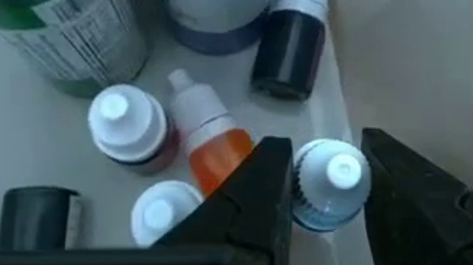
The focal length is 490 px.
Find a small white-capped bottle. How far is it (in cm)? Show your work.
Pixel: (331, 168)
Opposite edges: (332, 140), (332, 230)
Size in the image = 230 - 140 = 90 px
Real size ≈ 1.6 cm
Distance from the camera = focal length × real size / size in the image = 490 × 1.6 / 90 = 8.7 cm
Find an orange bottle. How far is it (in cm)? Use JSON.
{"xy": [217, 143], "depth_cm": 13.1}
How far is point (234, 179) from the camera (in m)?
0.079
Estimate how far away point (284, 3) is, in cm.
15.3
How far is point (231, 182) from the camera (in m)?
0.078
